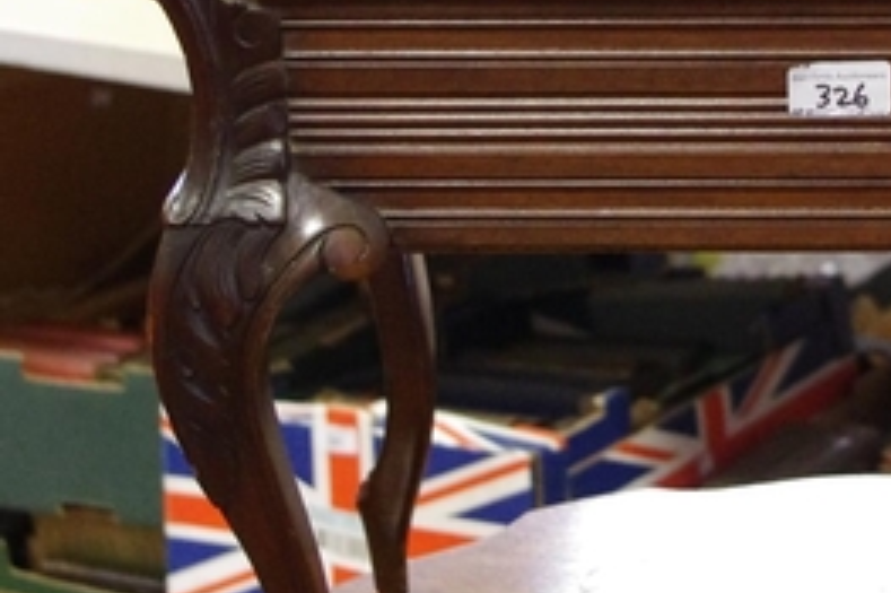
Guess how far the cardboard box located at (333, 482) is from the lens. 2.396 m
